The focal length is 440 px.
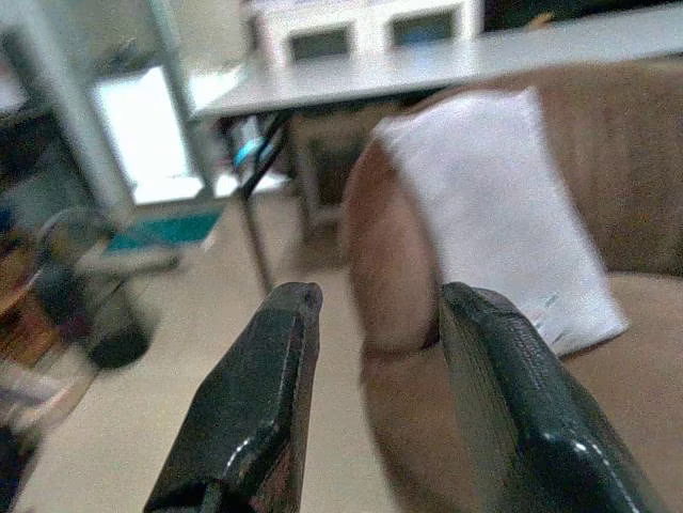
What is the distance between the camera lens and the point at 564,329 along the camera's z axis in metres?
0.621

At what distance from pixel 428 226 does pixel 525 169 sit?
0.539 ft

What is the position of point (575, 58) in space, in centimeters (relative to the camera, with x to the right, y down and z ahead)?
(52.3, -44.5, 98.1)

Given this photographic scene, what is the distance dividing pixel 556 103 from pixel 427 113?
1.169ft

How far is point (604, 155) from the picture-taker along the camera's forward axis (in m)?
0.835

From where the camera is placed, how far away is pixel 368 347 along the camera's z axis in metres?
0.793

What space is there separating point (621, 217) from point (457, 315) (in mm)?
918

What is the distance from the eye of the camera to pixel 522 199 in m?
0.629

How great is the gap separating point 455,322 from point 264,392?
0.133ft

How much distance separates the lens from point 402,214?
0.688 m

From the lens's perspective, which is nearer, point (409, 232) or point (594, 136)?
point (409, 232)

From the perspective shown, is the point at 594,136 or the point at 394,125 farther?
the point at 594,136

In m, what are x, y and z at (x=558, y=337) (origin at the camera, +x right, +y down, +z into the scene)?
(0.306, 0.117, 0.622)

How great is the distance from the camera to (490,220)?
62.3 cm

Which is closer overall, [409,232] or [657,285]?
[409,232]

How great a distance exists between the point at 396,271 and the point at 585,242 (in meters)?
0.296

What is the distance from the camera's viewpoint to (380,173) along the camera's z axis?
0.718 m

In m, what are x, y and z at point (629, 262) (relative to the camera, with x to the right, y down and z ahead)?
(0.564, 0.014, 0.859)

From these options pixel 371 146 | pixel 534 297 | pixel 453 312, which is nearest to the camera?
pixel 453 312

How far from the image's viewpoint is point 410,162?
2.138 ft

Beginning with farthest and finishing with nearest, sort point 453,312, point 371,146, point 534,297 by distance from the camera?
1. point 371,146
2. point 534,297
3. point 453,312

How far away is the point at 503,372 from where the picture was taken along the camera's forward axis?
66mm

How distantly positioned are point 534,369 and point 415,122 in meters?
0.628
